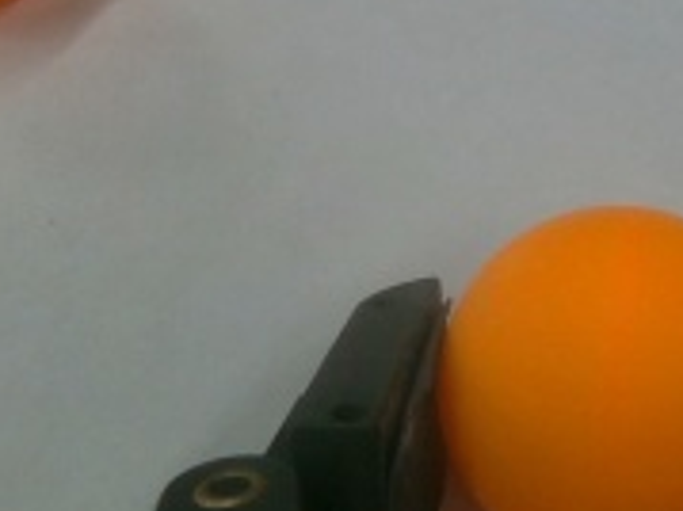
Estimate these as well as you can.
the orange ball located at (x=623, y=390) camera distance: 6.5 cm
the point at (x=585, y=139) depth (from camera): 13.9 cm
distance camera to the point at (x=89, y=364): 12.2 cm
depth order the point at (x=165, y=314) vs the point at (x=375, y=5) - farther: the point at (x=375, y=5)
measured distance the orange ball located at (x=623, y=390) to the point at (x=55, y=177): 10.3 cm
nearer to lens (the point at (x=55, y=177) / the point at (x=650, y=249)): the point at (x=650, y=249)
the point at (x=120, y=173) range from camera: 14.1 cm
